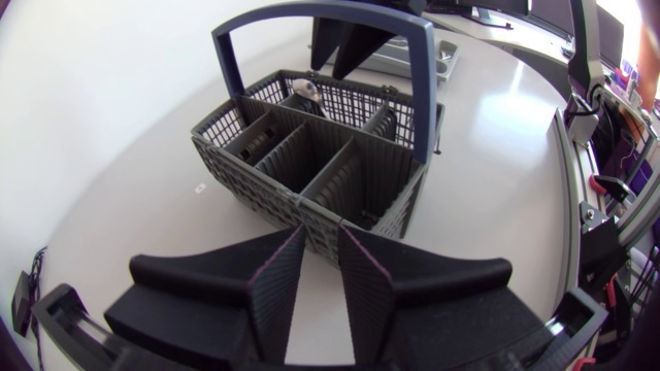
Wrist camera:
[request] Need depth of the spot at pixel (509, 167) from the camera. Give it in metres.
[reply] 0.265 metres.
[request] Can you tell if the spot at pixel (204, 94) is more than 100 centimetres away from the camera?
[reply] Nope.
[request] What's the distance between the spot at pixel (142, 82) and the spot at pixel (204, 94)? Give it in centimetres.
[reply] 19.5 centimetres.
